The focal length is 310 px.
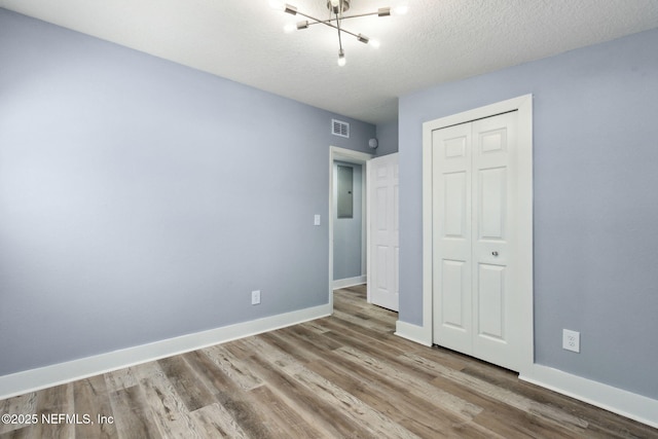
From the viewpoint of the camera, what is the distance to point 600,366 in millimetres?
2096

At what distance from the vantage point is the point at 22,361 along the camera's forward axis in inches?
82.4

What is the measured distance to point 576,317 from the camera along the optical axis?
221 cm

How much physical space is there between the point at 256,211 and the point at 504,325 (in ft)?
8.32

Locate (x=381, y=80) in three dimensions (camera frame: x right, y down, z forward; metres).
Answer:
(0.51, -1.34, 2.94)

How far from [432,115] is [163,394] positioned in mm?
3261

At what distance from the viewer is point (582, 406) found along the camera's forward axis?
6.68ft

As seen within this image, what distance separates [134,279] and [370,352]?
2141mm

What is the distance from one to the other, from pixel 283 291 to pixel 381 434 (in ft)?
6.42

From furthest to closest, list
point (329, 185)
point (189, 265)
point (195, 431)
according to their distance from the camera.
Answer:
point (329, 185), point (189, 265), point (195, 431)

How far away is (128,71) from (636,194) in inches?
151

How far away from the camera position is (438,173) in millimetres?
2988

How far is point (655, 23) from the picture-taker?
75.9 inches

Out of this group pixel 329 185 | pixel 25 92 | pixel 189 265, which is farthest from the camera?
pixel 329 185

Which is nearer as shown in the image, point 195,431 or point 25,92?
point 195,431

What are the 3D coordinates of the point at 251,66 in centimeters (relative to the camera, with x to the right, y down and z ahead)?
(-69, -136, 271)

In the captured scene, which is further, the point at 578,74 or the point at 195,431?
the point at 578,74

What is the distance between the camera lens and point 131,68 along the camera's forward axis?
2492 mm

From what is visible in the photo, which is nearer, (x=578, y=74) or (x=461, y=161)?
(x=578, y=74)

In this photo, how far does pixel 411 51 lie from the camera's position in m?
2.41

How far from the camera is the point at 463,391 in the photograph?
2.18 m

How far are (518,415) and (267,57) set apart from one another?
3149mm

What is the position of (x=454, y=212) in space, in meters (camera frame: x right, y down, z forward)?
(1.18, -0.07, 2.87)
